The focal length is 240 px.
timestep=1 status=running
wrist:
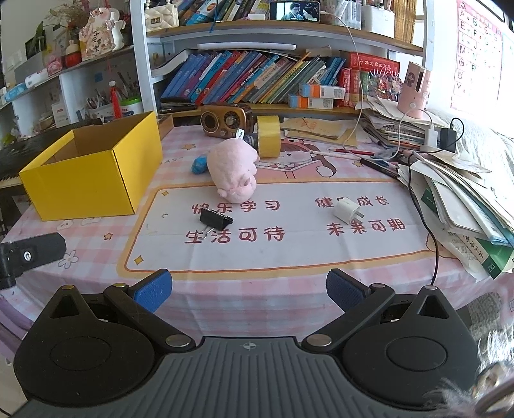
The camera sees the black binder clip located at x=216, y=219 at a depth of 13.2 inches.
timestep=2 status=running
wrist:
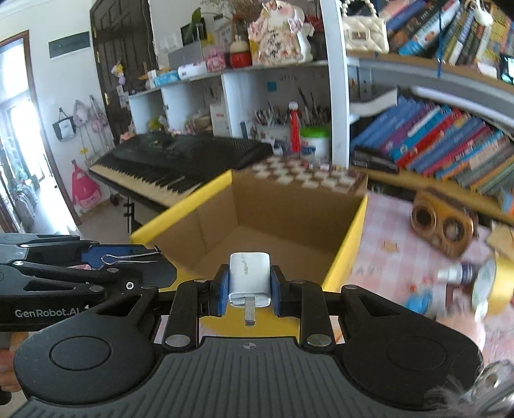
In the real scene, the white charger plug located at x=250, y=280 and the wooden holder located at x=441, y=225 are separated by 15.2 inches, point to point.
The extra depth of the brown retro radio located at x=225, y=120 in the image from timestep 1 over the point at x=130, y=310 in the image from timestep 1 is 19.8 inches.
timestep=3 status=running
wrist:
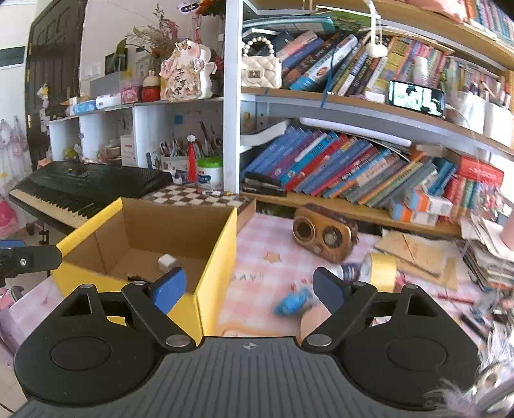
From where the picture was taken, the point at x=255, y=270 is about 17.4 inches away.
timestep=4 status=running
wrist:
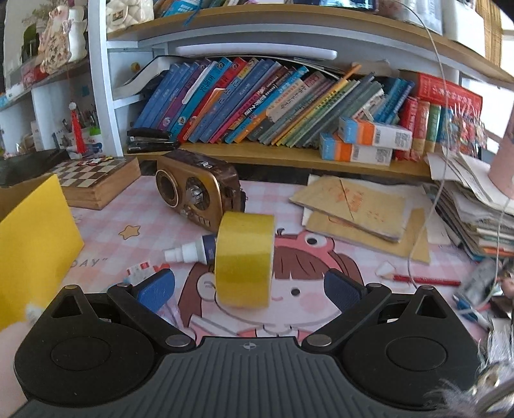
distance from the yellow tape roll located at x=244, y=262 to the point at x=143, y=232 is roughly 8.3 inches
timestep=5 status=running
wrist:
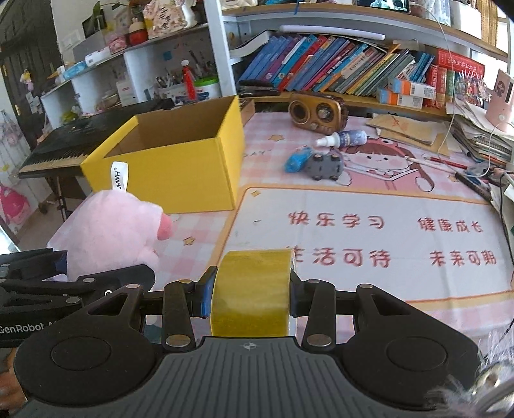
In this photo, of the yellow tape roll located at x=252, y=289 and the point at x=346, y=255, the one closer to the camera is the yellow tape roll located at x=252, y=289.
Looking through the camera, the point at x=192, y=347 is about 2.1 inches away.
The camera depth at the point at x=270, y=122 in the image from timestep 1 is 17.9 inches.
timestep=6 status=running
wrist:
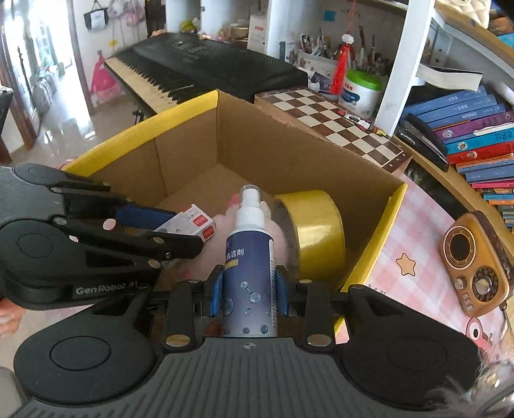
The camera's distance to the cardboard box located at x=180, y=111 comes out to 9.5 inches.
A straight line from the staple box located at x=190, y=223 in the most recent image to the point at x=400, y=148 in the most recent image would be 15.0 inches long.
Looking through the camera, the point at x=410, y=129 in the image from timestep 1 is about 20.6 inches away.
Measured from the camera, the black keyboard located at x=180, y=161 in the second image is 29.6 inches away.
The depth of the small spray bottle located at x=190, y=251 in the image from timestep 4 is 10.2 inches.
